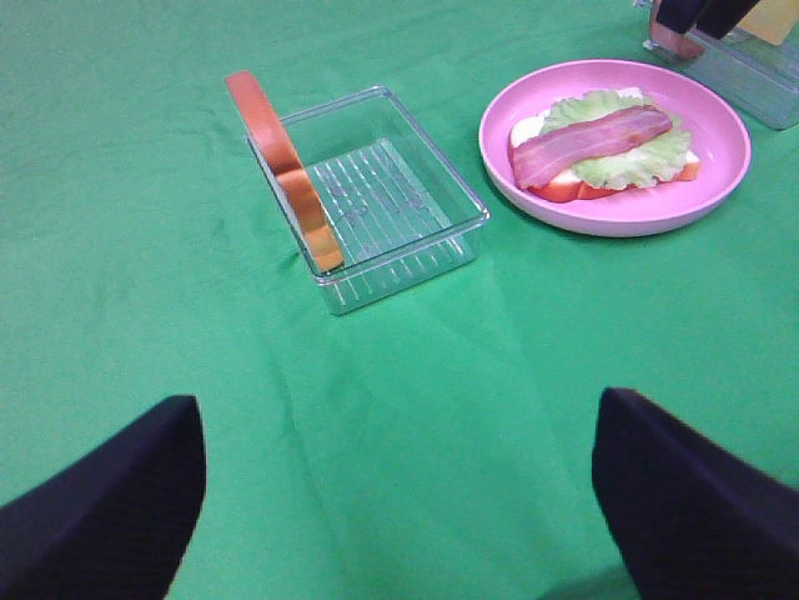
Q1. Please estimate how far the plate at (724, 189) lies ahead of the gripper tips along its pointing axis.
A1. About 35.1 cm.

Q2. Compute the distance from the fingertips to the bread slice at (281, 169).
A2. About 30.0 cm.

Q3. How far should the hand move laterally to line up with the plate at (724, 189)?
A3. Right 24.9 cm.

